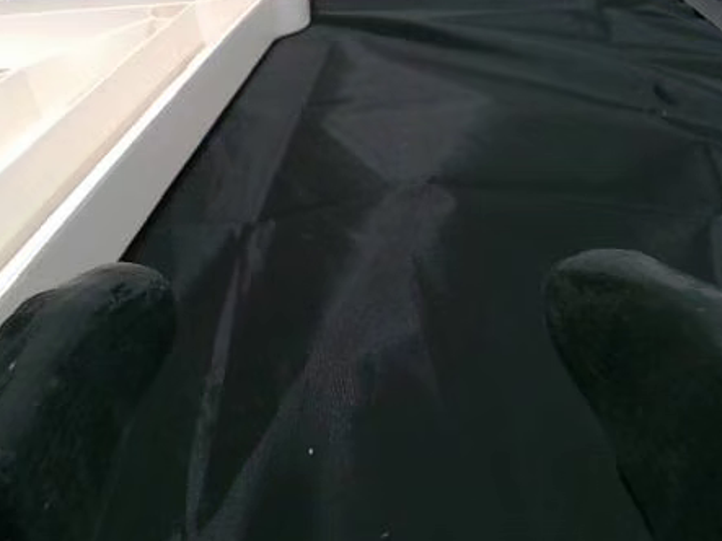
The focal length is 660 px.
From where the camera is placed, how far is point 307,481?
0.539 feet

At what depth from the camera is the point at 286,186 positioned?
0.279m

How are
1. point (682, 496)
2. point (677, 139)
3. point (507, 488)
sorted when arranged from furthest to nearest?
point (677, 139)
point (507, 488)
point (682, 496)

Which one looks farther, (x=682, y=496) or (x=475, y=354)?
(x=475, y=354)

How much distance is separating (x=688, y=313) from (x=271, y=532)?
110 mm

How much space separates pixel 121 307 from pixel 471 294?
0.489ft

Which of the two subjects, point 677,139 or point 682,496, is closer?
point 682,496

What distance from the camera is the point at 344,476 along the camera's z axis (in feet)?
0.541

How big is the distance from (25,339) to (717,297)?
0.079 m

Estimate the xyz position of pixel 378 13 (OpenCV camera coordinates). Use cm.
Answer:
(1.3, -18.1, 45.6)

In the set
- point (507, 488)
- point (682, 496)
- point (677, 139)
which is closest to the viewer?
point (682, 496)

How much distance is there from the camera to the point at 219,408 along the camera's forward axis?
185 mm

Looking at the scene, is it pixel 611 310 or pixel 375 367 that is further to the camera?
pixel 375 367

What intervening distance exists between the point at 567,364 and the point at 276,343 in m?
0.119

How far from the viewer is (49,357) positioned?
0.069 metres

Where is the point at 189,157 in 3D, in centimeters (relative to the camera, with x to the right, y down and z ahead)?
(-7.7, -5.1, 29.0)

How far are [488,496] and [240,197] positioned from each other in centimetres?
16.1

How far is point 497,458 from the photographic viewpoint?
16.6cm

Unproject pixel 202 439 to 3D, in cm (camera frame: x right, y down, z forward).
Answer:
(-4.2, 4.5, 17.7)

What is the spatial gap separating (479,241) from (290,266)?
0.068m

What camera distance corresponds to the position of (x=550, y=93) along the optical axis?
0.329 metres

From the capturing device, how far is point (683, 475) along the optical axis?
0.242 feet

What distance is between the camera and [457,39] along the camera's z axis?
0.407m
